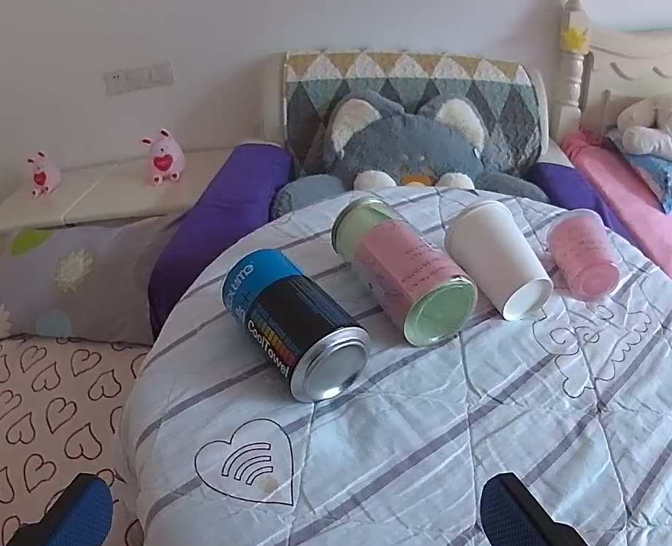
Q1. Relative to the camera, is the surface at (148, 402) farther off than the surface at (85, 90)?
A1. No

Q2. Checking: how far is the surface at (406, 136) from the surface at (173, 173) (centimetres)? Just the number.
A2. 66.7

Q3. How much more distant from the viewpoint is the surface at (406, 136) than the surface at (194, 312) (centimetres)? Just the number.
A3. 58.7

Q4. Is the surface at (536, 204) farther from the camera than the surface at (255, 125)?
A4. No

Q5. Work out how far the surface at (536, 204) is from the surface at (148, 402). Answer in centimetres. Just the number.
A5. 49.7

Q6. The surface at (173, 173) — depth (centimetres)? Just the number.
A6. 121.5

Q7. Distance between the surface at (85, 90) and the surface at (255, 125) please
Answer in centimetres. Just the number.
A7. 62.0

